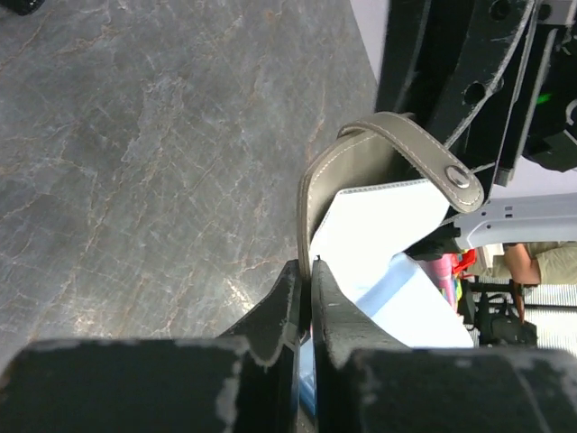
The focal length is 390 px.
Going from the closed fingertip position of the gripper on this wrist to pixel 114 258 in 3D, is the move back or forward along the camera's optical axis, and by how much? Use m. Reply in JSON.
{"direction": "forward", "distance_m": 0.129}

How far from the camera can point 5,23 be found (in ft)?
0.765

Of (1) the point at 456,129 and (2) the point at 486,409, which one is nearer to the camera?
(2) the point at 486,409

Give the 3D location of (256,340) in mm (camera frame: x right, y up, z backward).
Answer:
(-6, -24, -76)

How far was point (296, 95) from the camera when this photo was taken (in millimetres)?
484

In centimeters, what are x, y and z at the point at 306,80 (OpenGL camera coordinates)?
(2.5, 17.7, -50.9)

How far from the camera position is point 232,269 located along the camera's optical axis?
0.372 m

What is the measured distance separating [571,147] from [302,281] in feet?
0.801

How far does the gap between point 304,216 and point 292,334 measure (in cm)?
4.8

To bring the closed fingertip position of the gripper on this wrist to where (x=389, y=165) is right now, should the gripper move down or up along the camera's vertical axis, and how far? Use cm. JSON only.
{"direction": "up", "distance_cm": 3.9}

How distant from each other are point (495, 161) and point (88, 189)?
247 millimetres

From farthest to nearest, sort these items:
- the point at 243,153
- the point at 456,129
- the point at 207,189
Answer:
1. the point at 243,153
2. the point at 207,189
3. the point at 456,129

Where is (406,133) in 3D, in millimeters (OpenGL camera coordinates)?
(41, 29, -134)

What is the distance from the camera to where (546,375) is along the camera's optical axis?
1.20 inches

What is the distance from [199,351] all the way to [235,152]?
364mm

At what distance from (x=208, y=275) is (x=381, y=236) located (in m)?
0.219

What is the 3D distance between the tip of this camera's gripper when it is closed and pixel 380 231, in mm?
35

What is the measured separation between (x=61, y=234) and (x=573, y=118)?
345 mm

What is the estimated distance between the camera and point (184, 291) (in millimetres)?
325

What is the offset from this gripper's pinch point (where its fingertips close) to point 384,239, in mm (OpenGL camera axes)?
(34, 9, -15)

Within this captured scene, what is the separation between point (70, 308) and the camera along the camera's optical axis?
0.824 feet

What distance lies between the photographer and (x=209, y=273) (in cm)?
34.9

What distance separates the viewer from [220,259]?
0.361 meters

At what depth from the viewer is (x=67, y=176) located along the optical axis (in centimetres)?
25.5

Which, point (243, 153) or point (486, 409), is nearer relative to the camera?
point (486, 409)

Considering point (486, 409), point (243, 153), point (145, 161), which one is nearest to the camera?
point (486, 409)

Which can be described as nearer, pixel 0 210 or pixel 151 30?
pixel 0 210
